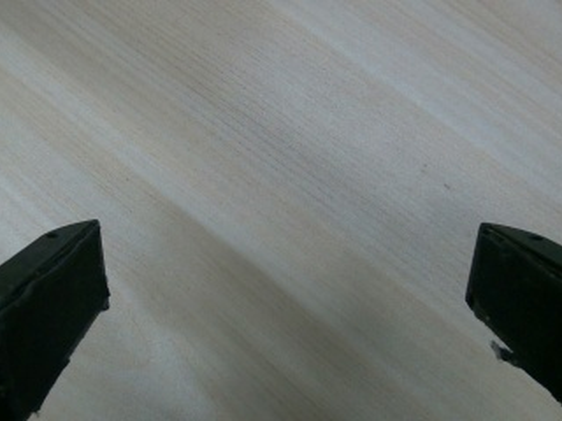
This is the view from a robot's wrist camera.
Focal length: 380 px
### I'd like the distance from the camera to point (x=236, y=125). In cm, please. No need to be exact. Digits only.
14

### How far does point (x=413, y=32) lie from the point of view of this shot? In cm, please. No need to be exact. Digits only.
14

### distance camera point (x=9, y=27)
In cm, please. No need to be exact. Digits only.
14

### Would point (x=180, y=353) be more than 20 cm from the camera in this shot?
No.

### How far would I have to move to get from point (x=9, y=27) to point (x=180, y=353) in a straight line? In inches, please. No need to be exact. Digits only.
6

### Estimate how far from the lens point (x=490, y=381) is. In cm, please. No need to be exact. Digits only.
13

